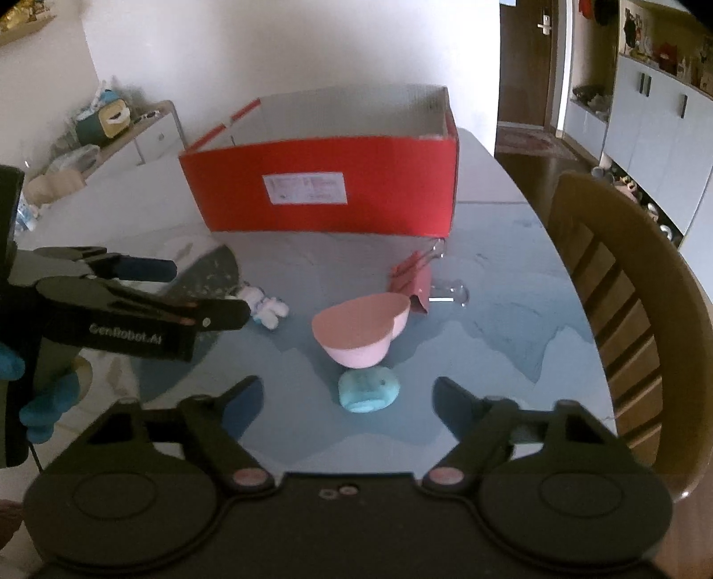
Query: what depth is pixel (421, 117) at
I need it in cm.
Result: 38.3
Query: Which is the more distant of pixel (355, 290) and pixel (483, 150)?
Result: pixel (483, 150)
Query: What's the depth to pixel (375, 413), in cm?
Result: 19.9
Query: Does the gap between the lens and pixel (588, 122) exceed 80 cm? Answer yes or no.
Result: Yes.
Query: What's the straight distance from pixel (375, 413) over to pixel (483, 150), in cm?
Result: 41.8
Query: In the actual world, pixel (355, 290) is how far from pixel (588, 122), in cm?
Result: 256.4
Query: Please estimate how far pixel (351, 340) lies from pixel (510, 78). I need it in cm.
Result: 277.6
